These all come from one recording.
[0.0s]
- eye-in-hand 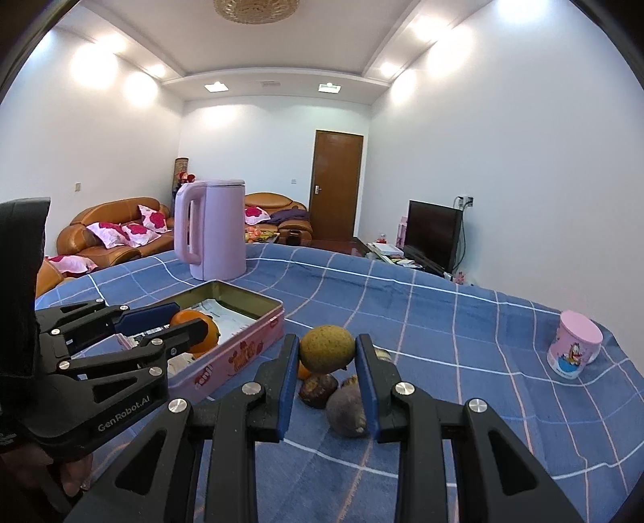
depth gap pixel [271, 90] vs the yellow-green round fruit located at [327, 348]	3.23 m
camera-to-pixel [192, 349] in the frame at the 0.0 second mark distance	0.16 m
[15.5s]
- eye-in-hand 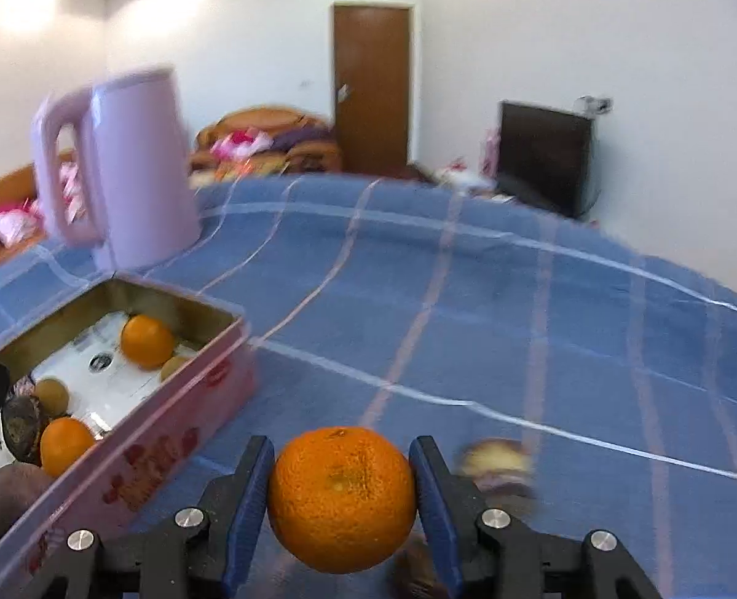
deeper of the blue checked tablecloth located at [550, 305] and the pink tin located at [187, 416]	The blue checked tablecloth
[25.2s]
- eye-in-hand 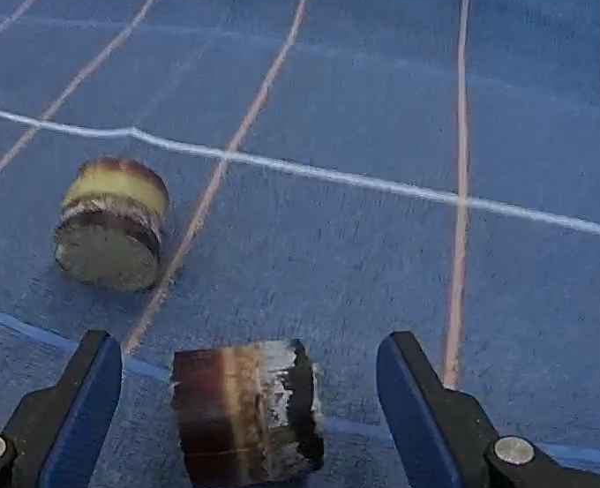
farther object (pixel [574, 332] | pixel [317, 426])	Pixel [574, 332]
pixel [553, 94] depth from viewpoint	0.25 m
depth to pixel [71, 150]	0.20 m
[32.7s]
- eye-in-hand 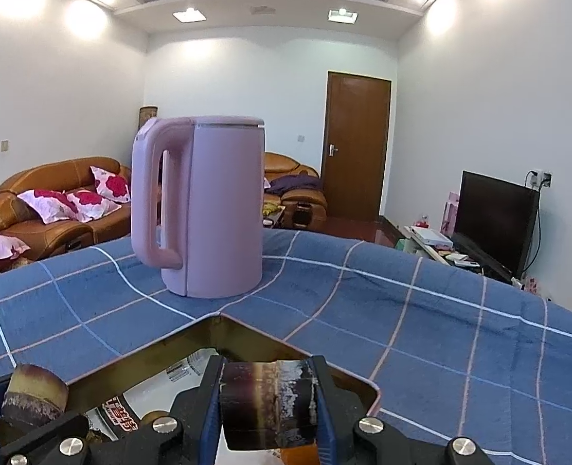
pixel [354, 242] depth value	0.42 m
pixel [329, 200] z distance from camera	4.30 m
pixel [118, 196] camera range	2.62 m
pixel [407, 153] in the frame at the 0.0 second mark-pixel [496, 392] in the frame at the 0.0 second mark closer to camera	Pixel [496, 392] in the frame at the 0.0 second mark
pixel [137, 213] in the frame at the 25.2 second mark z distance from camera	0.15 m
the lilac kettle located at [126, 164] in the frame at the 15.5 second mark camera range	0.30 m
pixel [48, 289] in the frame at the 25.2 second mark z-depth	0.16 m
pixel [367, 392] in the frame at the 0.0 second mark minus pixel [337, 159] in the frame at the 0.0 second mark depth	-3.99 m
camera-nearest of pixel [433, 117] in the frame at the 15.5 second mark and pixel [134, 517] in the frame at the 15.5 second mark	Pixel [134, 517] in the frame at the 15.5 second mark
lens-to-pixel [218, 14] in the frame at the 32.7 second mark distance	3.40 m
